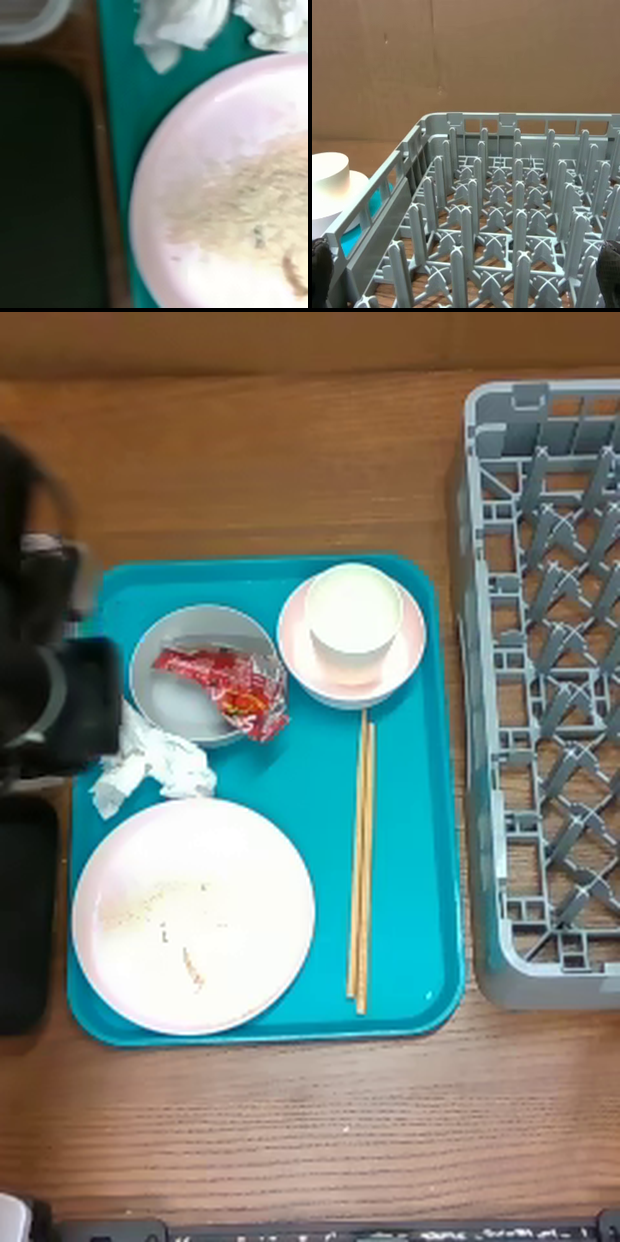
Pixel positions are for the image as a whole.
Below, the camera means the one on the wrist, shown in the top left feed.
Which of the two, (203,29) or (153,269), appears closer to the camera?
(203,29)

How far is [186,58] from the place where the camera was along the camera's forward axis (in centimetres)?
29.9

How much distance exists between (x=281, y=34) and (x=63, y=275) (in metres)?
0.185

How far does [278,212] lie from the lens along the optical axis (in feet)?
1.005

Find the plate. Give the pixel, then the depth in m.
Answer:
(295, 203), 0.304 m

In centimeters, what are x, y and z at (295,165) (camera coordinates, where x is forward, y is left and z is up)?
(30.0, -7.8, -0.6)

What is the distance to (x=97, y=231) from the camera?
32.7cm

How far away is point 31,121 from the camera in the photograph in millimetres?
315

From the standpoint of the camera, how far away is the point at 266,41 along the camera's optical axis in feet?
0.876

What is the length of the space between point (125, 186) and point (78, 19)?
0.289ft

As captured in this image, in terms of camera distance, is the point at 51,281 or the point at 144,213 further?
the point at 51,281

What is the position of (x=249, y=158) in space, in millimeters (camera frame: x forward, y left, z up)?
(303, -53, -2)

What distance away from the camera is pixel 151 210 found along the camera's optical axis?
309mm

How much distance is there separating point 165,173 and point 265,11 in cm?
10.2

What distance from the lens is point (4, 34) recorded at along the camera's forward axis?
1.000 ft

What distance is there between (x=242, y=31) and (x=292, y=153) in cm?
7.0

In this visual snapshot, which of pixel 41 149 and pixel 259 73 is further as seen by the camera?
pixel 41 149

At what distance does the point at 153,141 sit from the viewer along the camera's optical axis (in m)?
0.295
